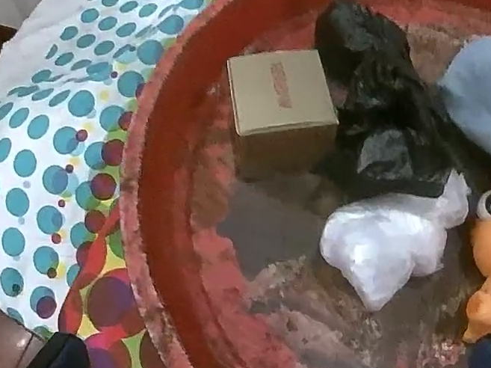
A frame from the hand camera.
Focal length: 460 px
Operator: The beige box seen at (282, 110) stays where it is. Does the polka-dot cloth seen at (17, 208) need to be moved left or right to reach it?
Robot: Right
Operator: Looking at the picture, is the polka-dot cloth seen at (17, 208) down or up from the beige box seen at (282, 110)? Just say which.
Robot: Down
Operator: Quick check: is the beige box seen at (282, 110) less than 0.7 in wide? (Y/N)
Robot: N
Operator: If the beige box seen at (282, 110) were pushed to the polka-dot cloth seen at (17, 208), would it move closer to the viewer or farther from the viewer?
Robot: Farther
